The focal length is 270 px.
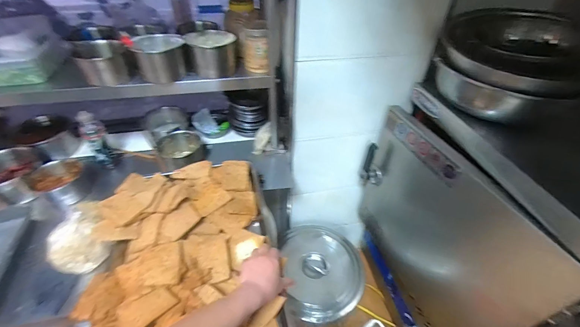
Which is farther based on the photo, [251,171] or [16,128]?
[16,128]

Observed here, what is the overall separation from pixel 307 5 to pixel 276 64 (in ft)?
0.655

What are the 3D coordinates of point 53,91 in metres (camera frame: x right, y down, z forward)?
(-0.840, -0.256, 0.970)

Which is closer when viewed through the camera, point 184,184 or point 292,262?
point 184,184

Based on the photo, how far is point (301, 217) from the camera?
1364 mm

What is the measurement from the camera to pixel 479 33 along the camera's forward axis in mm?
760

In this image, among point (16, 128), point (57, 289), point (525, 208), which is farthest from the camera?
point (16, 128)

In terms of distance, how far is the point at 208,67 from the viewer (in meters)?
0.877

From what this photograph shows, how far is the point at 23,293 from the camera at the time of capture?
720mm

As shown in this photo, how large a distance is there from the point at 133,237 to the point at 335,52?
0.791 metres

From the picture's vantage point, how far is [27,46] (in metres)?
0.876

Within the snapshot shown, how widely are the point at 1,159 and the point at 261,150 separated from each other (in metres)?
0.913

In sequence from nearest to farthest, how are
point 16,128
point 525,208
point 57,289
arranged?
point 525,208 → point 57,289 → point 16,128

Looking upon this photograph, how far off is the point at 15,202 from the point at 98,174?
10.07 inches

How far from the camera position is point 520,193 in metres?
0.648

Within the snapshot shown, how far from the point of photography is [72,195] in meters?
0.946

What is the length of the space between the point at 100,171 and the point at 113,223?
0.387m

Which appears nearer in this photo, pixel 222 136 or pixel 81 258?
pixel 81 258

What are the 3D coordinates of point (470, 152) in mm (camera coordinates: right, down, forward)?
(502, -30, 759)

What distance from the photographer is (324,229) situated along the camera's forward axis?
1.321 metres

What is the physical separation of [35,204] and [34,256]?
0.716 ft

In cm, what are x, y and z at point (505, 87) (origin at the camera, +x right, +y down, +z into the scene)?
(56.1, -19.6, 71.0)

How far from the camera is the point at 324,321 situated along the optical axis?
3.541 ft
